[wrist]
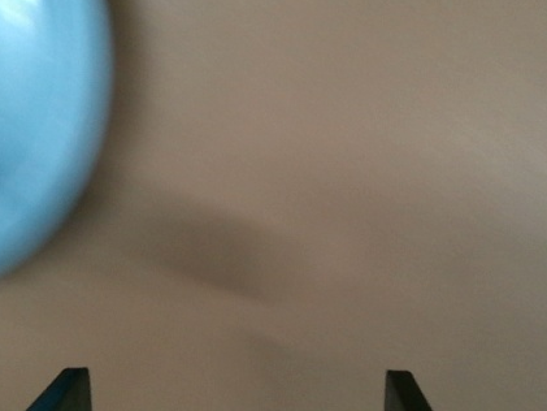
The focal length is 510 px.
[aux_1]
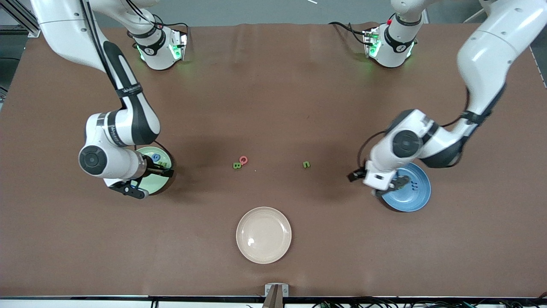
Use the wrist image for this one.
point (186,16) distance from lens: 20 cm
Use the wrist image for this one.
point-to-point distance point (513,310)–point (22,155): 22 cm
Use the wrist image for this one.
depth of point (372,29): 20 cm
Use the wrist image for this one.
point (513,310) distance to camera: 23 cm
